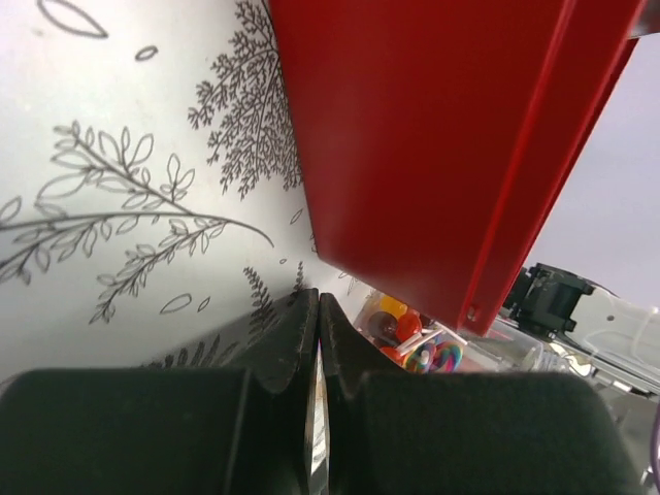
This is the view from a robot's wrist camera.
In this photo, of the point at (400,286) and the point at (290,42), the one closer to the camera is the point at (290,42).
In the real scene, the point at (241,264) and the point at (454,75) are separated by 69 millimetres, point to point.
Going straight from the point at (400,286) to the point at (219,279) covers 52 millimetres.
Relative to the camera, the point at (454,75) sits at a depth of 63 millimetres.
Relative to the camera, the point at (219,279) sits at a depth of 103 millimetres.
Comparing the point at (439,462) with the point at (235,188), the object at greater depth is the point at (235,188).
From the look of it, the point at (241,264) is 108 millimetres from the camera.
